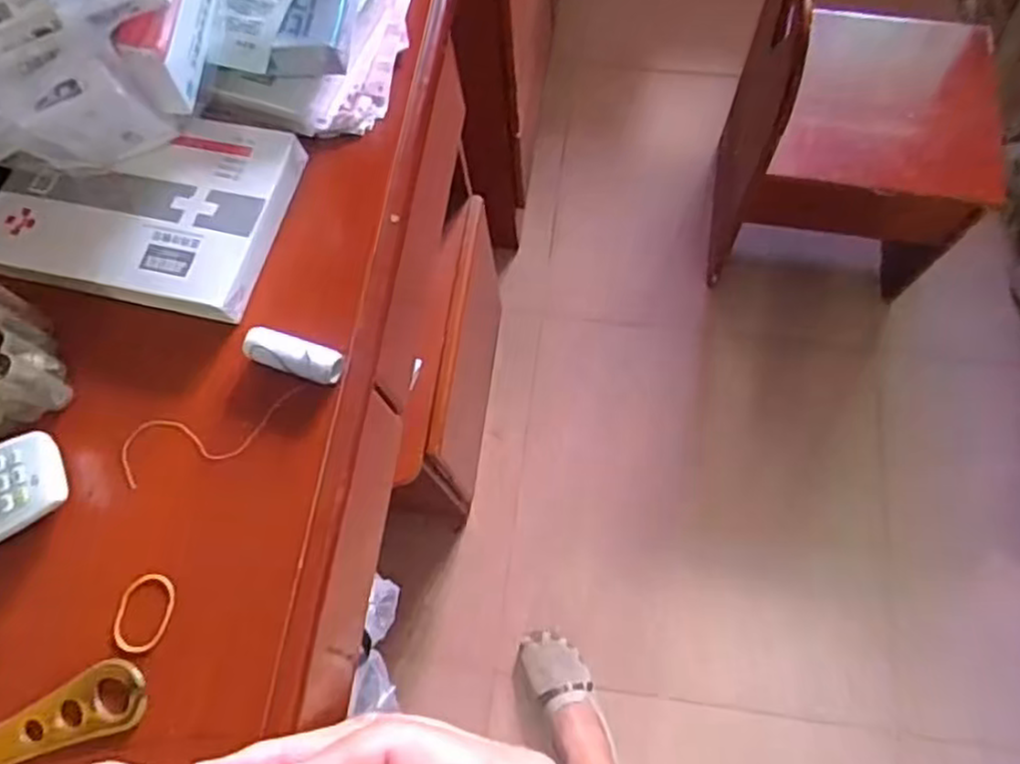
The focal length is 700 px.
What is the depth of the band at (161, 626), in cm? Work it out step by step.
Opposite edges: (157, 573), (130, 655)
Actual span ~ 4.6 cm
Apparent span = sqrt((157 - 130)**2 + (655 - 573)**2) = 86 px
Depth = focal length * actual span / apparent span = 700 * 4.6 / 86 = 37.4 cm
